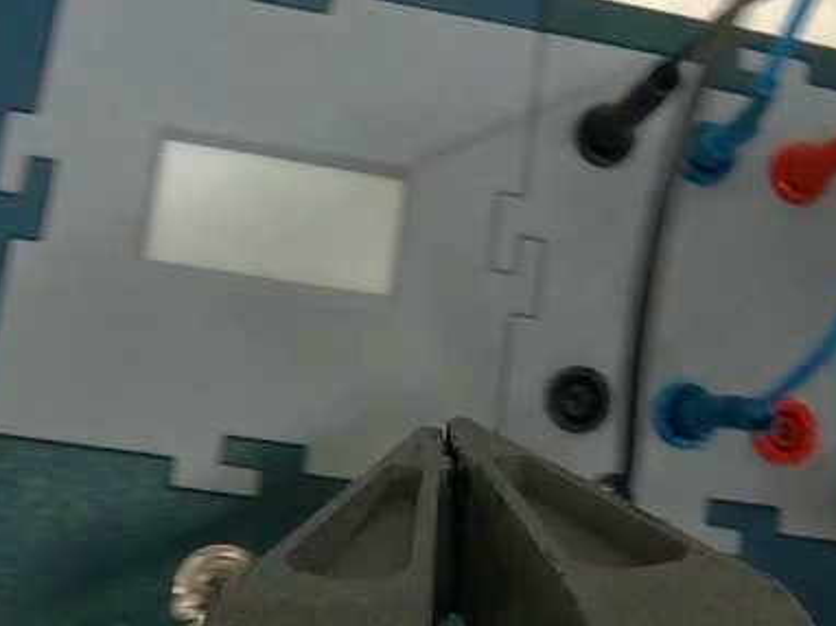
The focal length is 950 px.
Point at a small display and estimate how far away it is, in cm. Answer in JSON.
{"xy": [274, 217], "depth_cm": 18.4}
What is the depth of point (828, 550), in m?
0.19
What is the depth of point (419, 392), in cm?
18.4
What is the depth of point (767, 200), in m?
0.20
